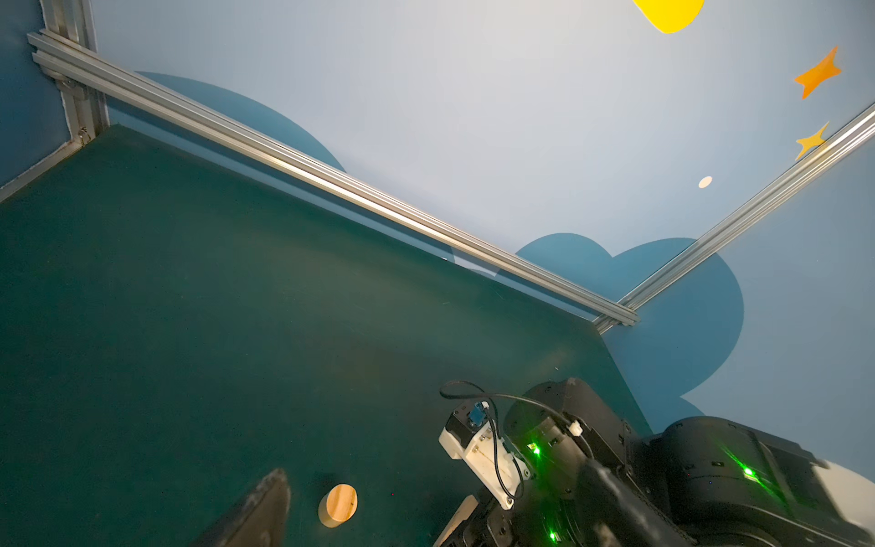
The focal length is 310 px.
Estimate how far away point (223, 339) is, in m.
0.344
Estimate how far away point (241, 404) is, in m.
0.317
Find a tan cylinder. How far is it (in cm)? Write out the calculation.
Position in the image: (338, 506)
Opposite edges: (326, 494), (349, 517)
Size in pixels = √((349 - 326)² + (517 - 494)²) = 33 px
Real size ≈ 2.9 cm
Depth = focal length · real size / size in pixels = 310 · 2.9 / 33 = 27.2 cm
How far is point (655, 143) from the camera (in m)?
0.580
